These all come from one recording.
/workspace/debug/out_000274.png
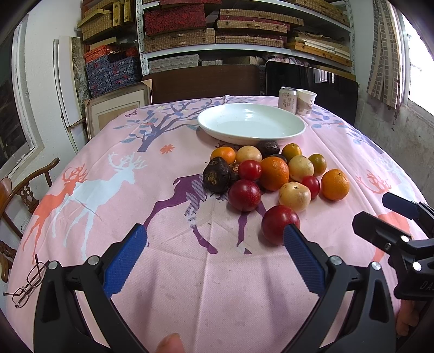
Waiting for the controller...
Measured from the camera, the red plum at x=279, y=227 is 15 cm away.
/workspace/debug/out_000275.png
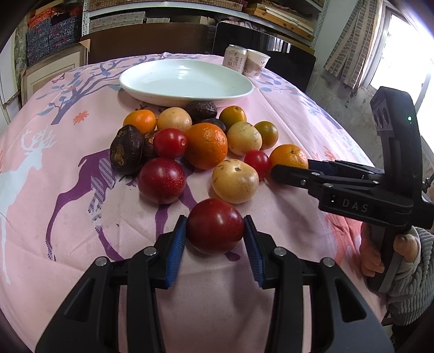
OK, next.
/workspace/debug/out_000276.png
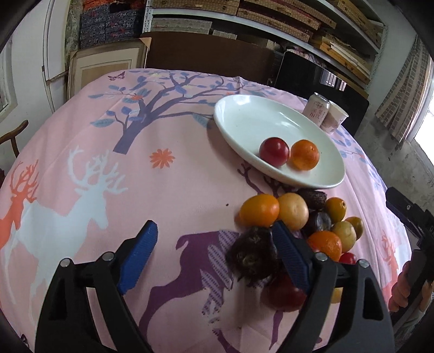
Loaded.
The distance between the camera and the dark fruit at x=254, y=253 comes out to 12 cm.
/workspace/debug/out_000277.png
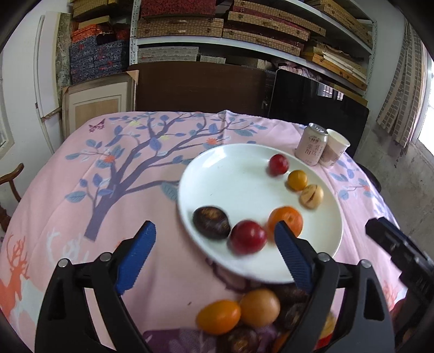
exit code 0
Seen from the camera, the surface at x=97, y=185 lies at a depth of 24 cm.
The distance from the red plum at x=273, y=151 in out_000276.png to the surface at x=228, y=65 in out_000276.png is 100 cm.
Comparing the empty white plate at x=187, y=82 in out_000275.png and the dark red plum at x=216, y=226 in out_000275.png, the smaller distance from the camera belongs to the dark red plum.
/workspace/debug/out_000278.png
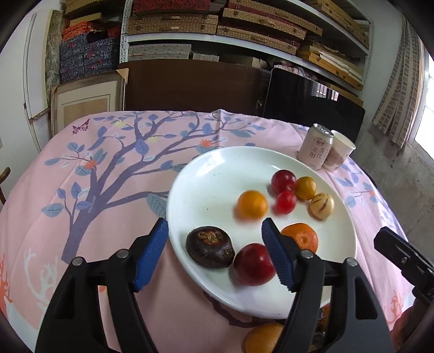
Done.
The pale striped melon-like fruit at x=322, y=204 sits 20 cm from the camera.
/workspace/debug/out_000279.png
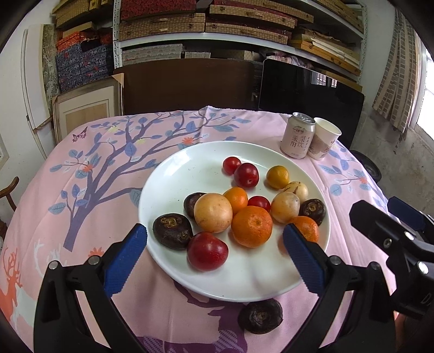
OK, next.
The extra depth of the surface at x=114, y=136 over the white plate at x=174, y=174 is 10 cm.
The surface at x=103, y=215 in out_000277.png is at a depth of 20 cm.
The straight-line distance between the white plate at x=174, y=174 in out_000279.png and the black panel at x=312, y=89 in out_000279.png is 112 cm.
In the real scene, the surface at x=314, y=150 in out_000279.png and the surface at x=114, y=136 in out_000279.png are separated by 49 cm, point to point.
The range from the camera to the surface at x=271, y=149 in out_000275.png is 22 cm.
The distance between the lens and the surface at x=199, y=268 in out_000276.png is 13 cm.
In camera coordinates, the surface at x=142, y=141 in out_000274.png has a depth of 38 cm.
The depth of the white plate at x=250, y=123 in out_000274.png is 41 cm.
